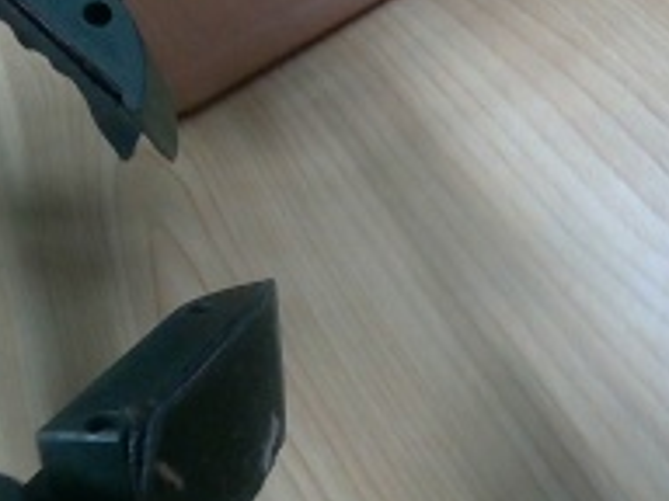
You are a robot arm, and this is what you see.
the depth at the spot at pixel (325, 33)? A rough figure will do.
about 25 cm
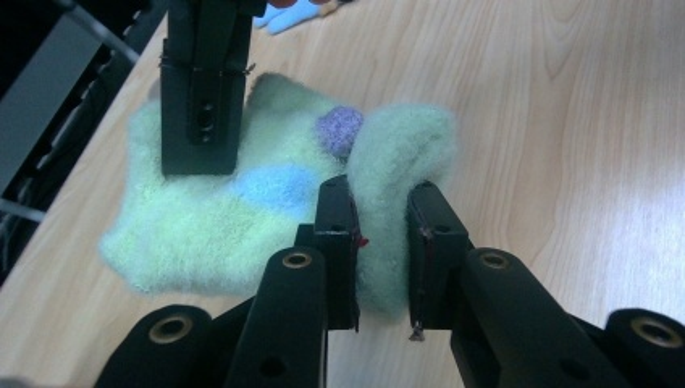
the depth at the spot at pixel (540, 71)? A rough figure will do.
about 23 cm
